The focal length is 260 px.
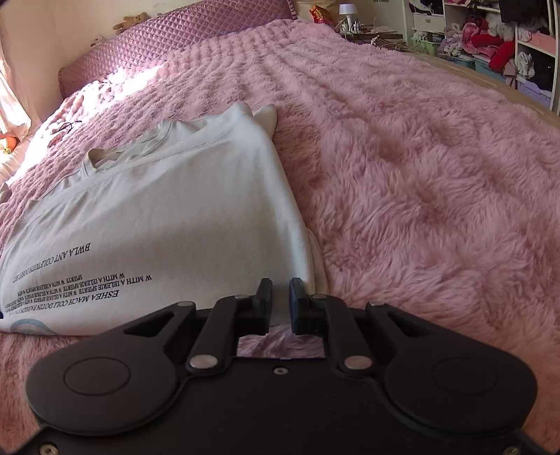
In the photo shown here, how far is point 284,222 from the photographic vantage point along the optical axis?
0.509 feet

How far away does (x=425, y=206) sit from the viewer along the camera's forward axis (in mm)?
145

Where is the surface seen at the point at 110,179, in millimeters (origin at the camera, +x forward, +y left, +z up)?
(268, 210, 57)

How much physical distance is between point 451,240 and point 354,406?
0.118 m

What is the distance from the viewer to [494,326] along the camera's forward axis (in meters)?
0.083

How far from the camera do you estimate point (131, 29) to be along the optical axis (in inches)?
51.95

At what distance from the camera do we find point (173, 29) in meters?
1.385

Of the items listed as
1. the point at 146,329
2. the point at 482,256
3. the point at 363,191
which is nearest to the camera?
the point at 146,329

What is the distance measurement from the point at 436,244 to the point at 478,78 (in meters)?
0.895

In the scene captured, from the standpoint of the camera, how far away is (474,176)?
148mm

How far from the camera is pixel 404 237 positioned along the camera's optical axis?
0.135 meters

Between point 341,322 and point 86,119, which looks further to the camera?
point 86,119

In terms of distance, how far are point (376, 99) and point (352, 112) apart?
4.6 cm

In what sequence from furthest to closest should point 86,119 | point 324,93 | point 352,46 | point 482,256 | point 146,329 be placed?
point 86,119
point 352,46
point 324,93
point 482,256
point 146,329

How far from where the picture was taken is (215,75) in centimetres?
68.1

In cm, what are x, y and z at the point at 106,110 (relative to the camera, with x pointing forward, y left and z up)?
(97.8, 86.0, 56.7)

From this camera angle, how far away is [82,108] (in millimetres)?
1196

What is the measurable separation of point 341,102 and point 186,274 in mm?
262

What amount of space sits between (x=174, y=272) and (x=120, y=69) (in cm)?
211.7

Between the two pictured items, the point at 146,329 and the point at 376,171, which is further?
the point at 376,171

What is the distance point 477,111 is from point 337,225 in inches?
9.06

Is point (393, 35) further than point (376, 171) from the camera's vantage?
Yes

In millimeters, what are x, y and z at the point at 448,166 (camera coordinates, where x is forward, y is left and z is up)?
(161, -125, 44)
